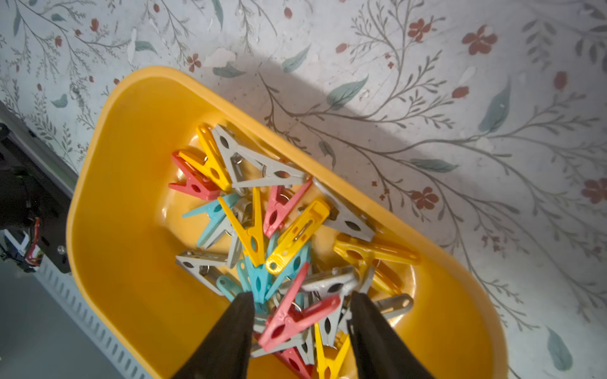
**Question:** As seen by the hand camera, should the hand move up or down to line up on the red peg near (297, 320)?
**Answer:** Down, as the camera sees it.

**Question:** The red peg near (297, 320) — depth?
**Answer:** Approximately 13.7 cm.

